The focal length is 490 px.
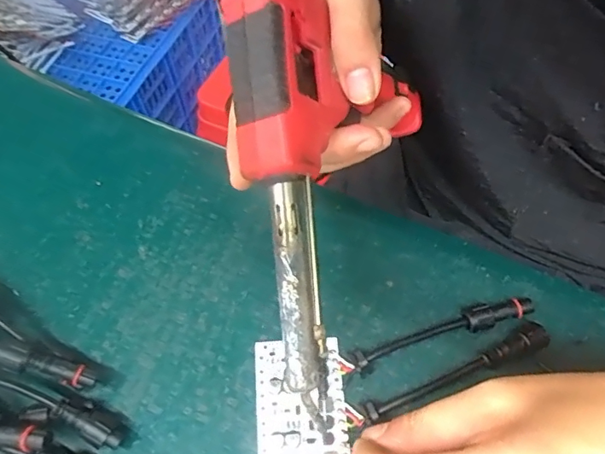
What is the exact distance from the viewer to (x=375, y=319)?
25.7 centimetres

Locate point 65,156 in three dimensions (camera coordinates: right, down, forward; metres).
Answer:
(-0.156, -0.046, 0.323)

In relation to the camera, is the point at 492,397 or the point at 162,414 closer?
the point at 492,397

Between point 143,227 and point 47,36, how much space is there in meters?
0.775

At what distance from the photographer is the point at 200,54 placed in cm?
102.8

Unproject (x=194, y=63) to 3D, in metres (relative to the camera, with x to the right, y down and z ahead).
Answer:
(-0.223, -0.337, 1.013)

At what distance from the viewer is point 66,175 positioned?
310 mm

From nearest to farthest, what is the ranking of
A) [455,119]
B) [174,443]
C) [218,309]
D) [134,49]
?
[174,443], [218,309], [455,119], [134,49]

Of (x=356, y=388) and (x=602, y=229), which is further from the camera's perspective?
(x=602, y=229)

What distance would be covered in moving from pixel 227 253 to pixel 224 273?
1.3 centimetres

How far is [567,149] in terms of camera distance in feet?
0.893

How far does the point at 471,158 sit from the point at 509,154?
0.022 metres

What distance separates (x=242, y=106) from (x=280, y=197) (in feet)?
0.131

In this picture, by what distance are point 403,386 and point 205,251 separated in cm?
12.8

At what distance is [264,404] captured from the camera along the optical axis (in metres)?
0.232

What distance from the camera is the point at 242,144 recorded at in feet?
0.655

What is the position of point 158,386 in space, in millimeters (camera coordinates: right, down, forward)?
(-71, 78, 242)

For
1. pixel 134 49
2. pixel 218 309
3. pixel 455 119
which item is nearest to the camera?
pixel 218 309

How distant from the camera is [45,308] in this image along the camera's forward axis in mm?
262

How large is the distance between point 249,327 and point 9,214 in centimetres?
16.3

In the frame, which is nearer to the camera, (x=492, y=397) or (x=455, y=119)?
(x=492, y=397)

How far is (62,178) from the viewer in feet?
1.009

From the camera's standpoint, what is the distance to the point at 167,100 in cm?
95.7
